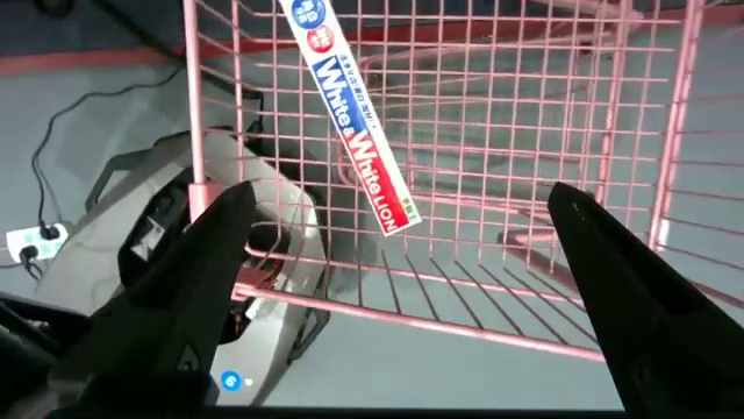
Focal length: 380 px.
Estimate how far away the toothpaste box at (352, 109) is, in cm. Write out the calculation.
Physical size ≈ 3.3 cm
Edge pixels: (331, 119), (370, 102)
Apparent size = √((370 − 331)² + (119 − 102)²) = 43 px
Depth = focal length × physical size / apparent size = 380 × 3.3 / 43 = 29.2 cm
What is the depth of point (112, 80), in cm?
96.9
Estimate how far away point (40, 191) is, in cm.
109.7
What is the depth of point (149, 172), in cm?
77.3
